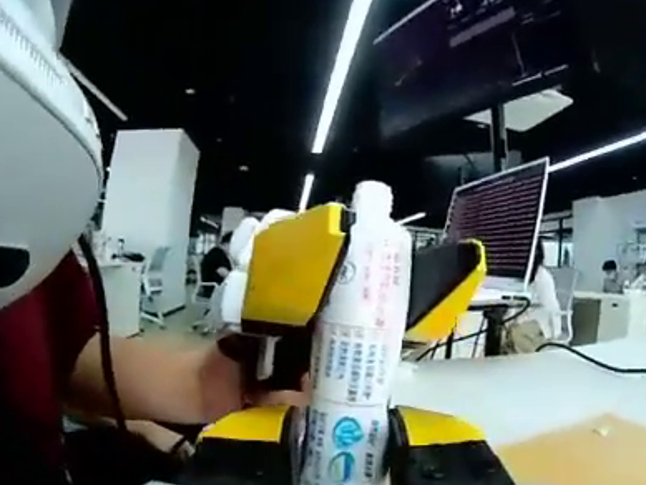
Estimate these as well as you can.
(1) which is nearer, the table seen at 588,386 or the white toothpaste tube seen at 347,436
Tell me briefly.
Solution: That's the white toothpaste tube.
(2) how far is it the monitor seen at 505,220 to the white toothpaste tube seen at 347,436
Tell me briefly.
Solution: Somewhere around 25.0 inches.
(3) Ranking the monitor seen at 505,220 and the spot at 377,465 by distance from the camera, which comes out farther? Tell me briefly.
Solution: The monitor seen at 505,220 is the farther one.
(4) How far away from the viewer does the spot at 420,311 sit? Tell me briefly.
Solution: Around 4.0 inches.
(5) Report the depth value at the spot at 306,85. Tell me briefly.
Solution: I'd estimate 137.9 inches.
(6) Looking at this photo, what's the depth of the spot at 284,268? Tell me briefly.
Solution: About 3.8 inches from the camera.
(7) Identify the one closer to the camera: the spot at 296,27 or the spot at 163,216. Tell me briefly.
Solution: The closer one is the spot at 296,27.
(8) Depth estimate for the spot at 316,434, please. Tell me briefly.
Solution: It's about 3.6 inches away.
